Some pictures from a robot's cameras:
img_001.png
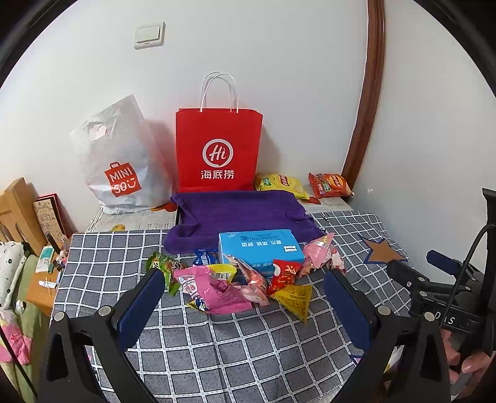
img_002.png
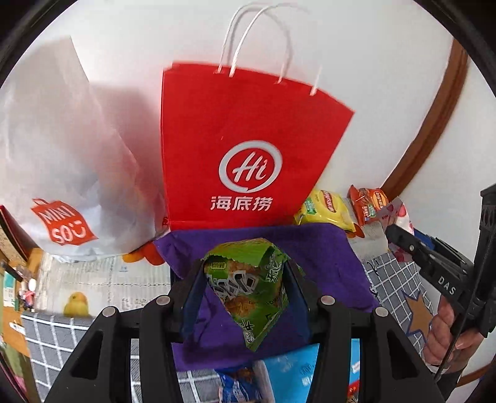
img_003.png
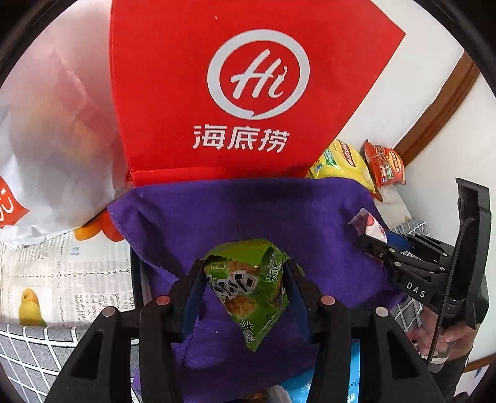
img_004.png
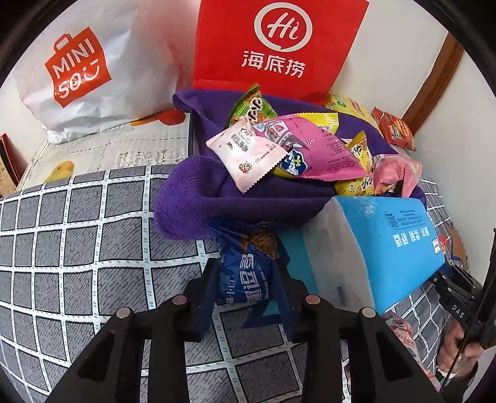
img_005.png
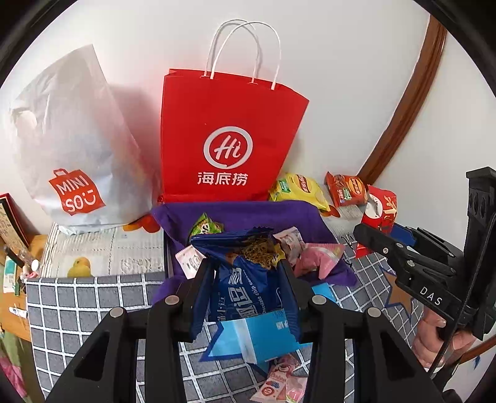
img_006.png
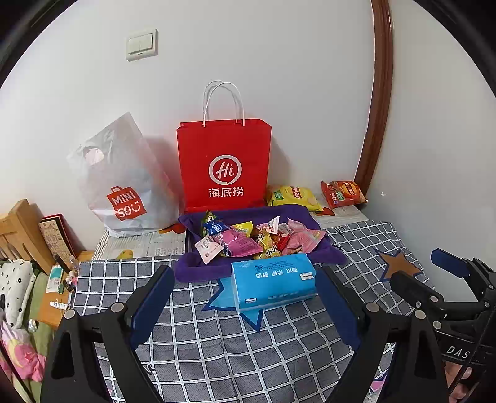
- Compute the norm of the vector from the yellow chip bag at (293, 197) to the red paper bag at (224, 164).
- ~25.9 cm
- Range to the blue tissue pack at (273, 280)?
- Its depth is about 31.7 cm.
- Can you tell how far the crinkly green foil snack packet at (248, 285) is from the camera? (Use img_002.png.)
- It's about 10.1 cm away.
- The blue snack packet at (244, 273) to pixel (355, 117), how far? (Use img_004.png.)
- The distance is about 36.4 cm.
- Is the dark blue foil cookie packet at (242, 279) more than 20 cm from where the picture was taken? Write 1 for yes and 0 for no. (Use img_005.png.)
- 0
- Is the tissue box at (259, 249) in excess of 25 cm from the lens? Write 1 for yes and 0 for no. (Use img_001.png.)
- 1
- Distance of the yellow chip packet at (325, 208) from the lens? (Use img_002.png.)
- The camera is 41.1 cm from the yellow chip packet at (325, 208).
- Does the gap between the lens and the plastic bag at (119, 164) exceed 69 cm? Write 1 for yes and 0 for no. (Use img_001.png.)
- 0
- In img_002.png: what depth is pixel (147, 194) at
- It's about 26.4 cm away.
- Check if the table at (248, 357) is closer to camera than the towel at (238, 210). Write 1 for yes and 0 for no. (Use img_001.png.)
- 1
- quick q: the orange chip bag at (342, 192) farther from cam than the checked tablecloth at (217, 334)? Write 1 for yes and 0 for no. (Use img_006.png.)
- 1
